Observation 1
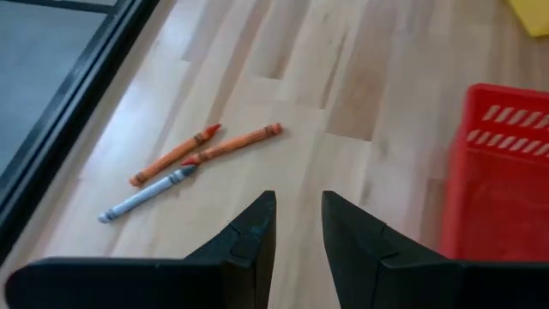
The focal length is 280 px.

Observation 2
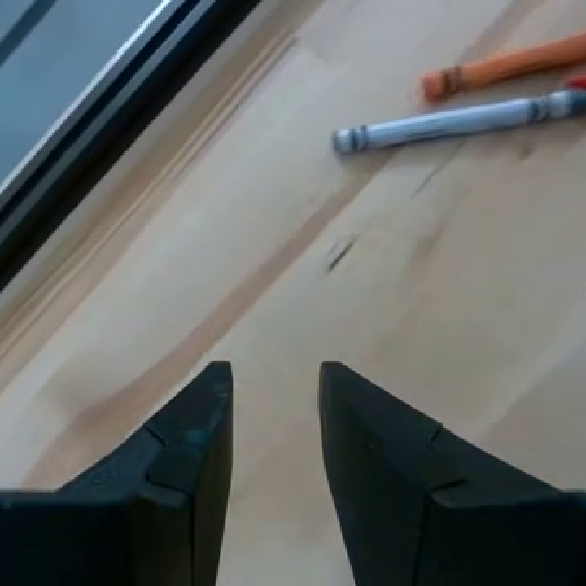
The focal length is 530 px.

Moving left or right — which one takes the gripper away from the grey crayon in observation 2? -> left
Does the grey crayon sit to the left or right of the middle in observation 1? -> left
